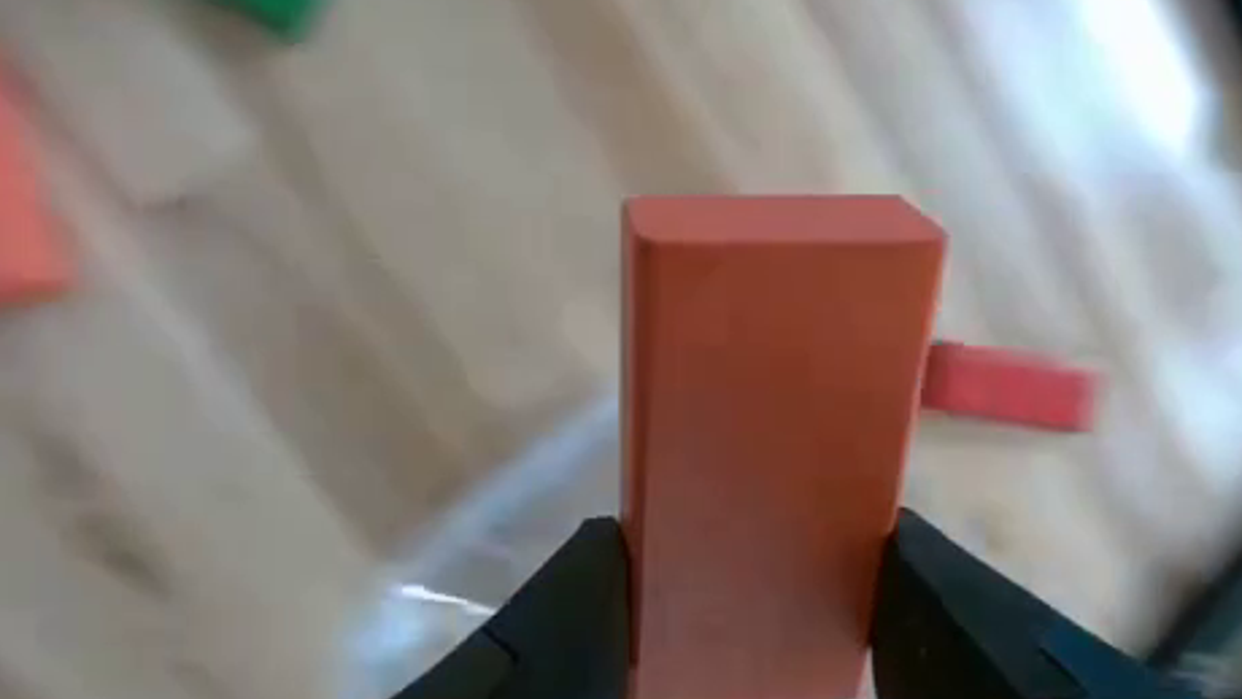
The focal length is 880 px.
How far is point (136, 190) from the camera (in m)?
0.239
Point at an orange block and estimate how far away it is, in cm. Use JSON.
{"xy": [781, 287], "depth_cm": 8.3}
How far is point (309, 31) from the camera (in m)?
0.254
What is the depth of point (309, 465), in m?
0.256
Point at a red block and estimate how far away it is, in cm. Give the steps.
Pixel: (992, 384)
Opposite edges: (1004, 422), (1016, 353)
Size in pixels = √((1016 − 1004)² + (422 − 353)²) = 70 px
Physical size ≈ 2.6 cm
Distance from the camera = focal length × physical size ÷ size in pixels = 880 × 2.6 ÷ 70 = 32.7 cm
